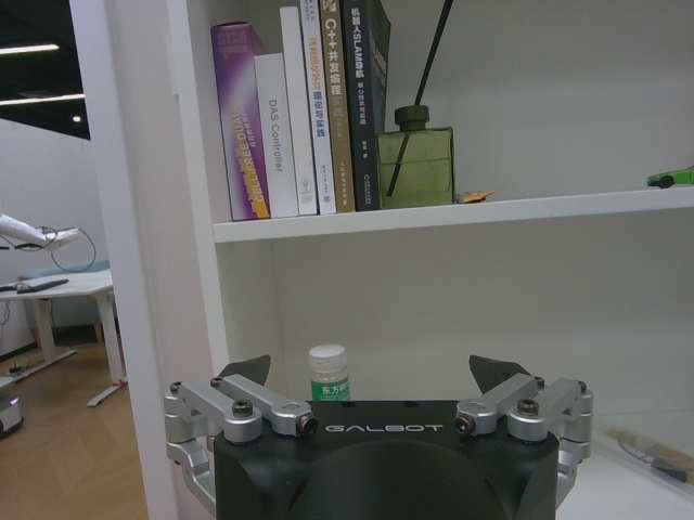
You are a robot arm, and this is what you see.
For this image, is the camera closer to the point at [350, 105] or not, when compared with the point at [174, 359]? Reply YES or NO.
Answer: YES
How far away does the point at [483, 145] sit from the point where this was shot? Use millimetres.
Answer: 619
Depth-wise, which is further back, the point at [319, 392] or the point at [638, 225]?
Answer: point at [638, 225]
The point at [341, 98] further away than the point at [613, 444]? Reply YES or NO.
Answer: NO
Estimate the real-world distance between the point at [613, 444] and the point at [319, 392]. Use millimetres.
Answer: 416
